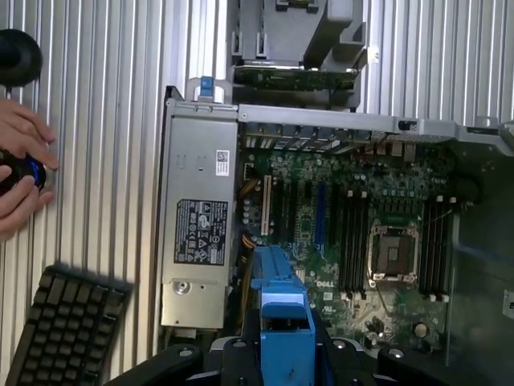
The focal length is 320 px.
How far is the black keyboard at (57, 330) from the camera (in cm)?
44.7
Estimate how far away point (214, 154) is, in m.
0.315
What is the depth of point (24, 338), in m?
0.441
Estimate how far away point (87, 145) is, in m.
0.471
